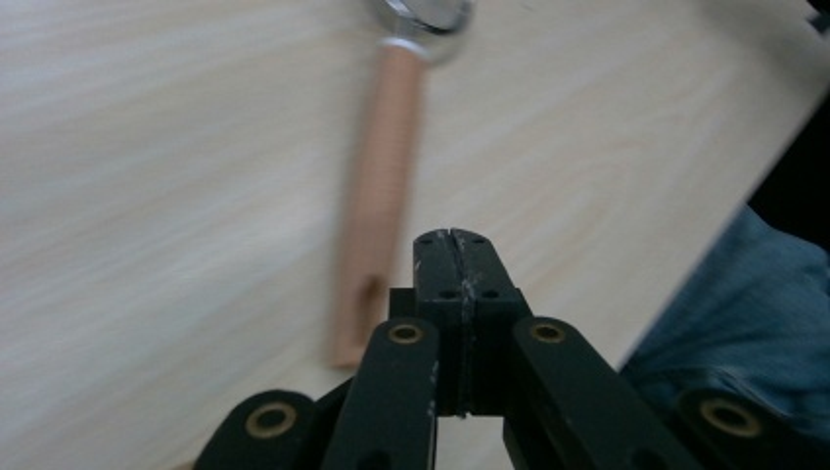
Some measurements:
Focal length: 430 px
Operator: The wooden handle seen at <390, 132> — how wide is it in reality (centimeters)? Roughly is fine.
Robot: About 2 centimeters.
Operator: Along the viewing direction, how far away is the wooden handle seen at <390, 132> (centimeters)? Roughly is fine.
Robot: About 17 centimeters.
